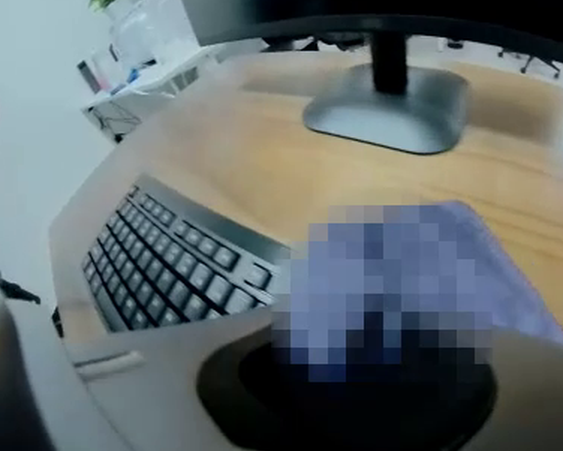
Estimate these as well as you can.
how much further is the surface at column 346, row 174 than the surface at column 259, row 295 from the cam
Give it in meters. Roughly is fine. -> 0.05
I want to know how far the surface at column 291, row 68 is from the camera. Give it in meters. Roughly is fine. -> 0.37
I want to know how far the surface at column 440, row 162 is from the camera. Give it in meters. Roughly is fine. -> 0.15
Looking at this photo, what's the depth of the surface at column 319, row 96, in meters? Roughly is fine. -> 0.27
